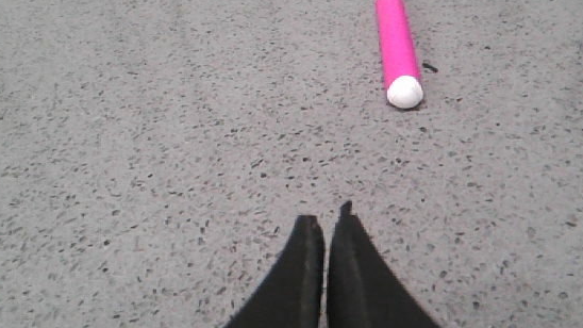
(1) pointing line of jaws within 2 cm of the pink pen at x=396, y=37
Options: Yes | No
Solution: No
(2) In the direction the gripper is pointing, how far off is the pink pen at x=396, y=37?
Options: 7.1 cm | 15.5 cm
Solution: 15.5 cm
